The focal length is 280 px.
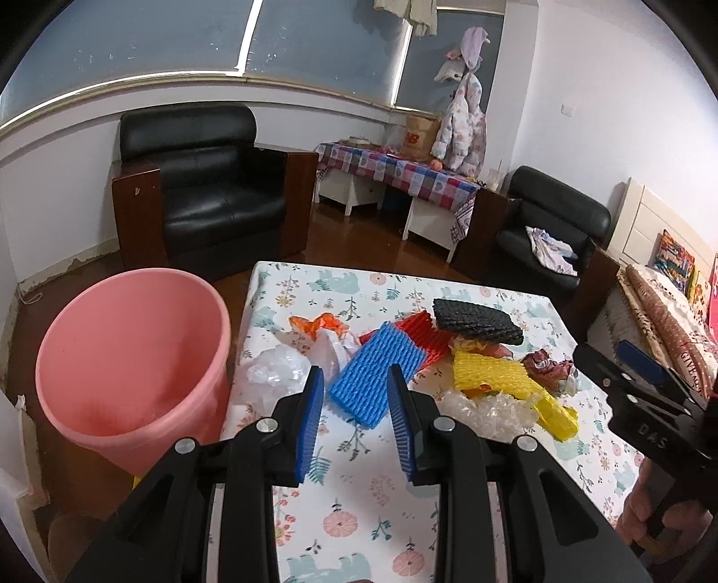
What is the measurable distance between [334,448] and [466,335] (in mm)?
163

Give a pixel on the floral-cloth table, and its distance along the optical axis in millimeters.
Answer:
(359,516), 152 millimeters

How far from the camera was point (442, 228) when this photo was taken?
1.668 m

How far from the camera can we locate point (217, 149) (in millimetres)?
1175

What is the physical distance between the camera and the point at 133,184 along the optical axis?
60.6 cm

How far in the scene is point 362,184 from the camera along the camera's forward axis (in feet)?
6.659

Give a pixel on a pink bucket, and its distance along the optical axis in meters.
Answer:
(135, 350), 0.282 meters

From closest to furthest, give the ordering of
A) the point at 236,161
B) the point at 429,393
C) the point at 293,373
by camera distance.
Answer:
1. the point at 293,373
2. the point at 429,393
3. the point at 236,161

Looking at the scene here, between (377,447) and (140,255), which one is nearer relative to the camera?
(377,447)

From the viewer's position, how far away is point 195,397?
16.5 cm

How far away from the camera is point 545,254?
3.968ft

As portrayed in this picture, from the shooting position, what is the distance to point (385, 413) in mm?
224

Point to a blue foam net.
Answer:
(377,377)

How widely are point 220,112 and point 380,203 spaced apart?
62.14 inches

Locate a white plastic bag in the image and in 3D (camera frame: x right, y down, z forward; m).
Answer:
(278, 372), at (-0.053, 0.046, 0.177)

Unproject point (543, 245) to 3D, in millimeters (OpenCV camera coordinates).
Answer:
(1016, -321, 1238)

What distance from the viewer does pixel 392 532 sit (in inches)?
5.66

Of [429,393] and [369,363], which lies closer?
[369,363]

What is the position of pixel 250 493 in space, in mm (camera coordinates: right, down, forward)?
(-25, 44, 50)

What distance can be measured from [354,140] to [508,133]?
49.34 inches

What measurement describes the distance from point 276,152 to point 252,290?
101.1 cm
